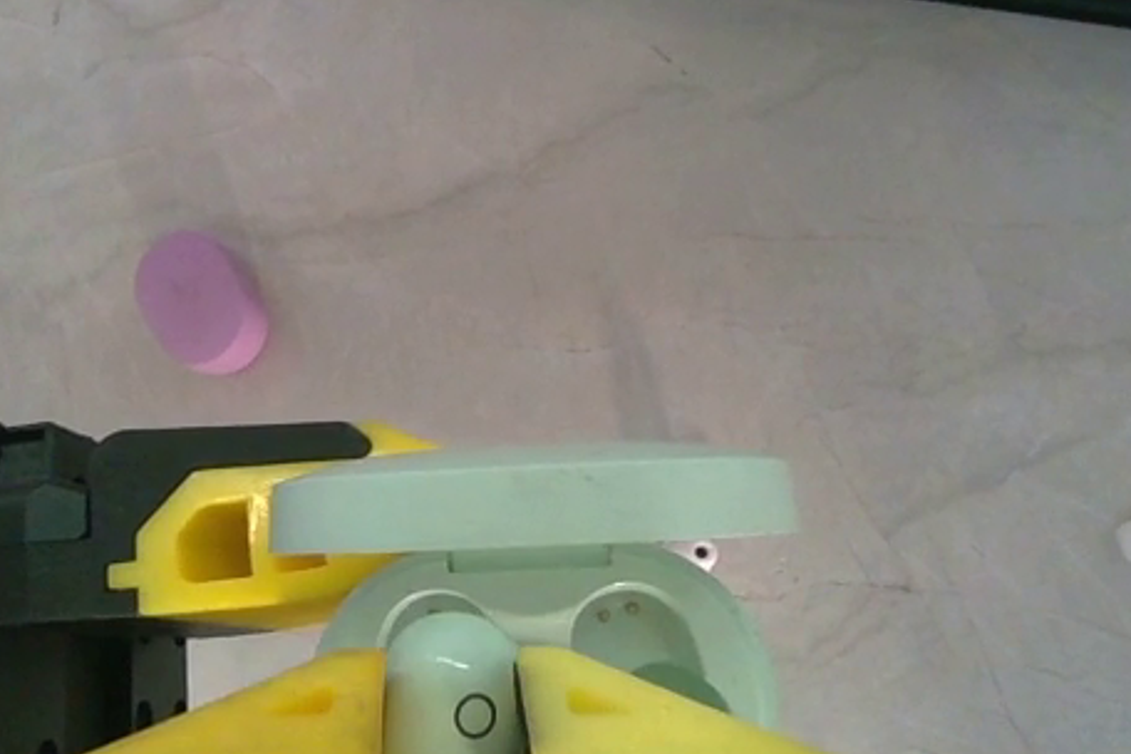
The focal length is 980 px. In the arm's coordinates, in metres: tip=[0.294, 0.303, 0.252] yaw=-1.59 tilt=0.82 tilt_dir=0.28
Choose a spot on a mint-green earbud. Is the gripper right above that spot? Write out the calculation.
Mint-green earbud: pixel (460, 715)
Going straight down, the gripper lands at: (450, 700)
Offset right in the image: about 0.004 m
Offset up in the image: about -0.001 m
Image right, in the arm's axes = (cos(yaw), sin(yaw)) = (cos(-1.59), sin(-1.59)) = (-0.019, -1.000)
Image up, in the arm's axes = (-sin(yaw), cos(yaw)) = (1.000, -0.019)
Move = offset right * image right + offset up * image up = 0.004 * (-0.019, -1.000) + (-0.001) * (1.000, -0.019) = (-0.001, -0.004) m
Goal = tip + move = (0.294, 0.303) + (-0.001, -0.004) = (0.293, 0.299) m
Distance to move = sqrt((-0.001)^2 + (-0.004)^2) = 0.004 m
Lined up (within 0.02 m)? 0.004 < 0.02, so yes
